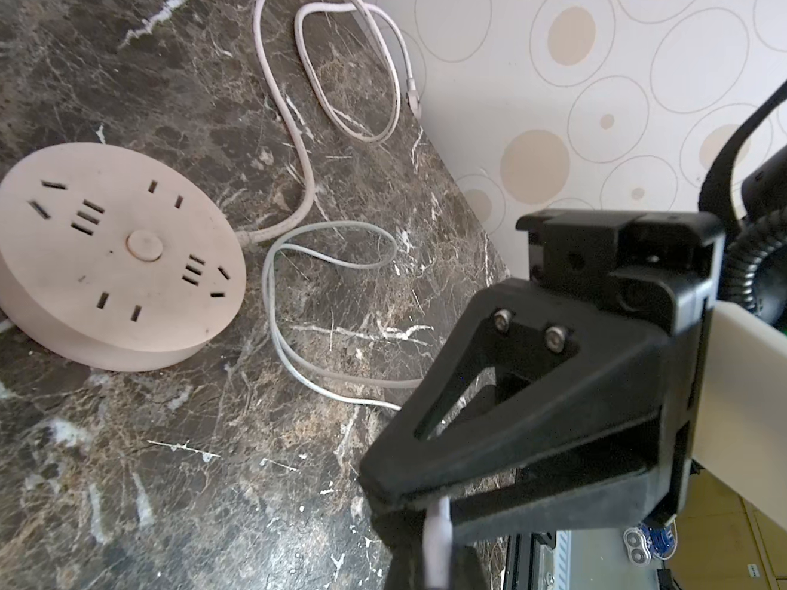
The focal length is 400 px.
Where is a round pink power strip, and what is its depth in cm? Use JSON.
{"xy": [109, 248], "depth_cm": 18.0}
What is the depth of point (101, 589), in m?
0.165
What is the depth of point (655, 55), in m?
0.506
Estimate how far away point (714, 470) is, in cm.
12.7
